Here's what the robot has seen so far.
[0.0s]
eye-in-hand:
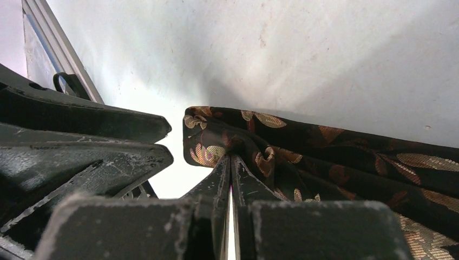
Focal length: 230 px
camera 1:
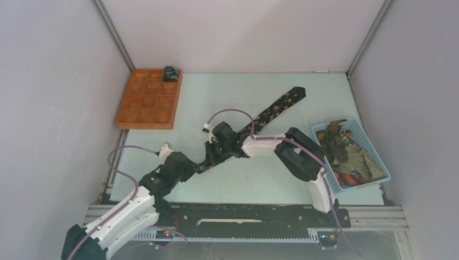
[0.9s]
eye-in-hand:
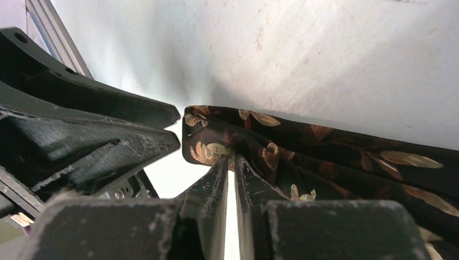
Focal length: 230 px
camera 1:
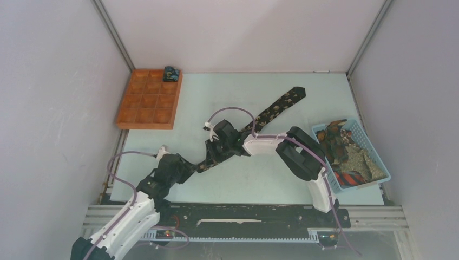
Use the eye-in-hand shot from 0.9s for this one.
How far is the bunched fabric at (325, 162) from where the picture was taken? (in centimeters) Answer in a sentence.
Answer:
The bunched fabric at (325, 162) sits about 12.2 centimeters away.
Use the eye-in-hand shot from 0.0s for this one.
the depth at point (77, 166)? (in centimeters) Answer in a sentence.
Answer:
The depth is 11.5 centimeters.
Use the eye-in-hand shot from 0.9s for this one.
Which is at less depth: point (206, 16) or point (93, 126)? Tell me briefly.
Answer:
Looks like point (93, 126).
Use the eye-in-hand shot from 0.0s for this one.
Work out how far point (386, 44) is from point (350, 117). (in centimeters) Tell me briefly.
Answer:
Best guess: 3.4 centimeters.
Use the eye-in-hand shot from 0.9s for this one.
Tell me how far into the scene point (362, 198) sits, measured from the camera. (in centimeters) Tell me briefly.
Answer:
Estimated at 11.2 centimeters.
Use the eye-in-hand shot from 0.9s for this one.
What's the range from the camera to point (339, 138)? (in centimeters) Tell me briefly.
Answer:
Estimated at 11.2 centimeters.
